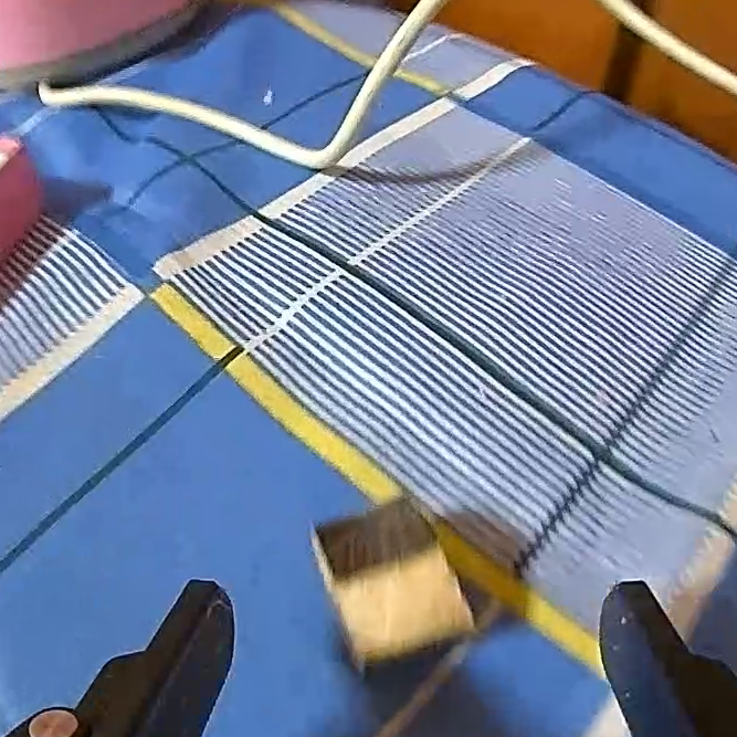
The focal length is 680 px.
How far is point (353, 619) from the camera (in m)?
0.127
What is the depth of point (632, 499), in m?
0.171
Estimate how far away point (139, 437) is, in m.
0.167
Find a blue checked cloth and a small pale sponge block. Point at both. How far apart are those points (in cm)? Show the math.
Blue checked cloth: at (568, 327), depth: about 20.1 cm
Small pale sponge block: at (389, 581), depth: about 12.7 cm
Gap in the image plane: about 7.7 cm
Depth gap = 20.1 - 12.7 = 7.4 cm
Total distance = sqrt(gap in the image plane^2 + depth gap^2) = sqrt(7.7^2 + 7.4^2) = 10.7 cm
